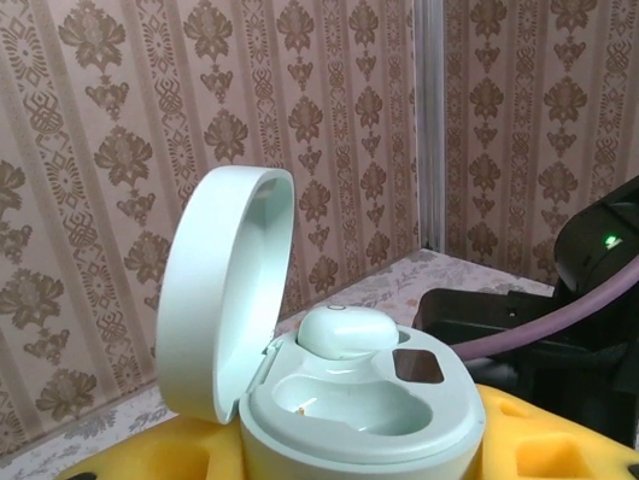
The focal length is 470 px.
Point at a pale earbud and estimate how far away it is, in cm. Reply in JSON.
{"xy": [338, 333], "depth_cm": 9.0}
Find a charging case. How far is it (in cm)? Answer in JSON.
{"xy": [362, 443], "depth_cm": 6.1}
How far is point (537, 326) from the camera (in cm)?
20.8
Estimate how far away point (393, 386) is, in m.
0.077
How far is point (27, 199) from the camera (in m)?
0.513
